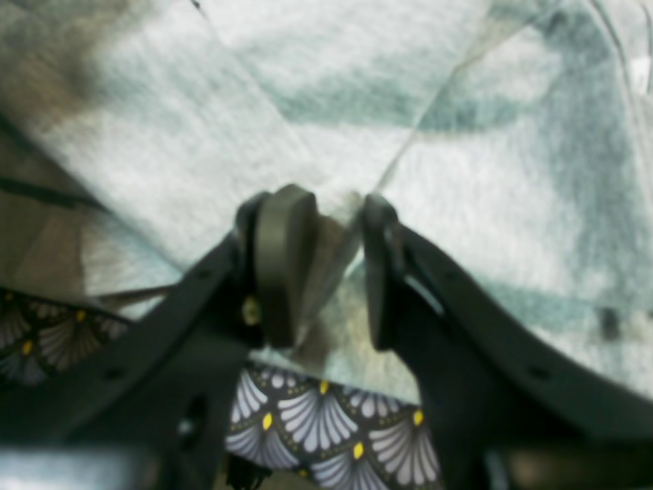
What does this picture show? It shows a close view of a gripper's two dark fingers at a piece of crumpled, pale grey-green cloth lying on a patterned surface.
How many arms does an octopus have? An octopus has eight arms.
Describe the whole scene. Two dark gripper fingers reach in from the bottom of the view towards a rumpled piece of pale fabric with grey-green patches. The fabric has creases or seams running across it and fills most of the view. Below it is a dark surface with a pattern of white fans and yellow dots.
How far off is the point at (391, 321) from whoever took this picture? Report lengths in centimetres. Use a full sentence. Looking through the camera, the point at (391, 321) is about 9.5 centimeters away.
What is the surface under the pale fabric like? It is dark, with a white fan-like pattern and small yellow dots.
